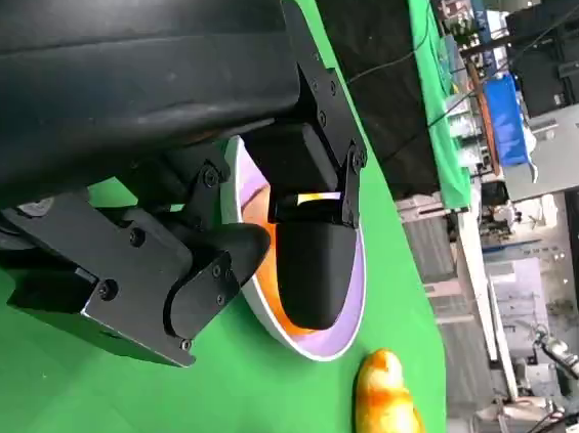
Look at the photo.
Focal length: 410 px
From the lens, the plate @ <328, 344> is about 29.3 centimeters away.
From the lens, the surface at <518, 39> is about 213.6 centimeters away.
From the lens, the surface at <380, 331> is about 46.0 centimeters away.
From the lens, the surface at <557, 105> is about 209.5 centimeters away.
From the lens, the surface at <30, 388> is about 13.4 centimeters away.
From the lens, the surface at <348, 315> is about 33.4 centimeters away.
